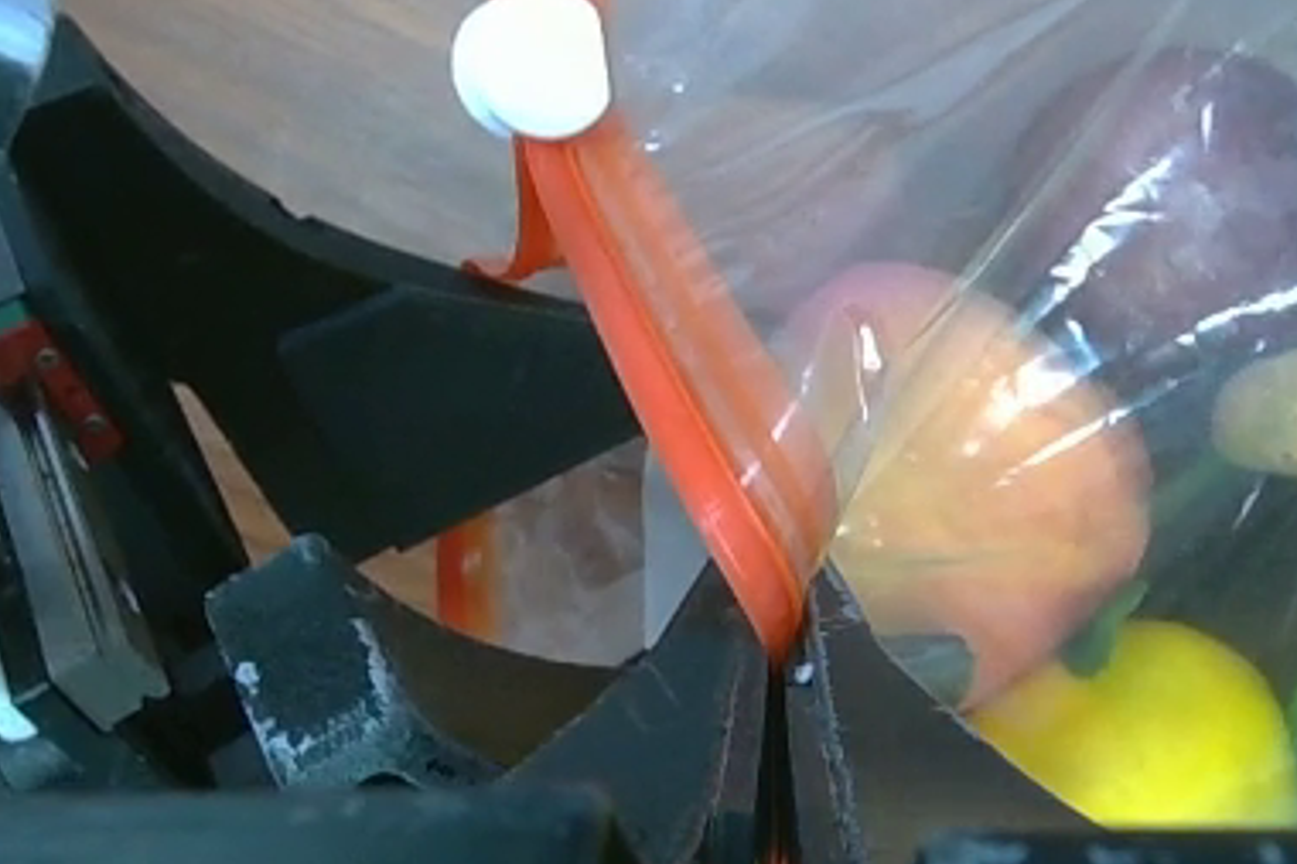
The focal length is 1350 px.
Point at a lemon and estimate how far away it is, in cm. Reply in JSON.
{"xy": [1175, 739], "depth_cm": 21.0}
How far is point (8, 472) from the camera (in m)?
0.130
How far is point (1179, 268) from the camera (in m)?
0.244
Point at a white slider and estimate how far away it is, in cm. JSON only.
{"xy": [530, 49], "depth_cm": 12.8}
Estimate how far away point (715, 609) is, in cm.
12.0
